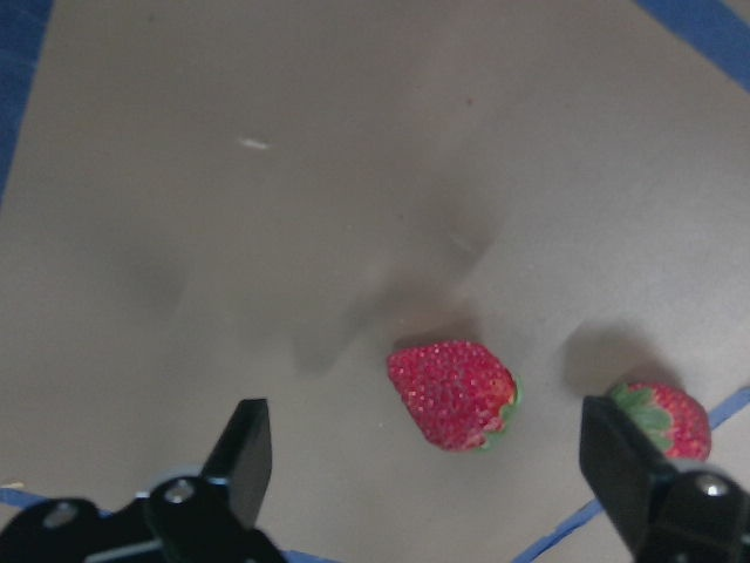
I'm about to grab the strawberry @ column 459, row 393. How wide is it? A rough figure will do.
Something like 3 cm.
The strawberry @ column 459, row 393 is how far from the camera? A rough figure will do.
That's 15 cm.
